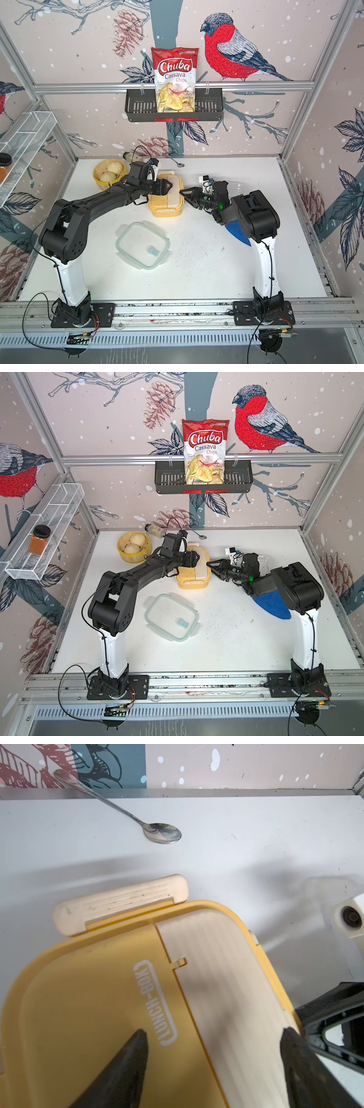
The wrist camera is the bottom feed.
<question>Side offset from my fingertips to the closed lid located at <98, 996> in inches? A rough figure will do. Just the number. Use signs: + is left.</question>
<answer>2</answer>
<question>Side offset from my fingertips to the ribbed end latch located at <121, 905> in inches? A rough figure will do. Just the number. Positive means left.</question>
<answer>2</answer>
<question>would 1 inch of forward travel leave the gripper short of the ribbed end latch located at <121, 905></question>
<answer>yep</answer>
